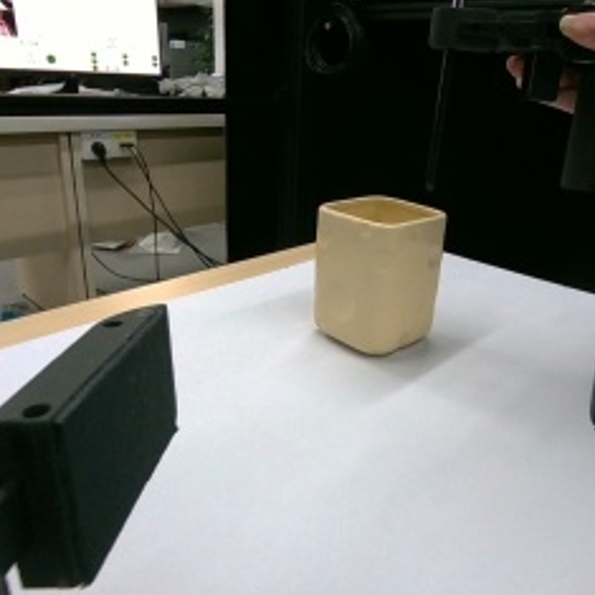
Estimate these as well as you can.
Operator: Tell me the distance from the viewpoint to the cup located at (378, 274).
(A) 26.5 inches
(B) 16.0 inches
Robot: B
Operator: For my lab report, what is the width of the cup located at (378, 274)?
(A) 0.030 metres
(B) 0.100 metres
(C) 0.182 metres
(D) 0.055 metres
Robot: B
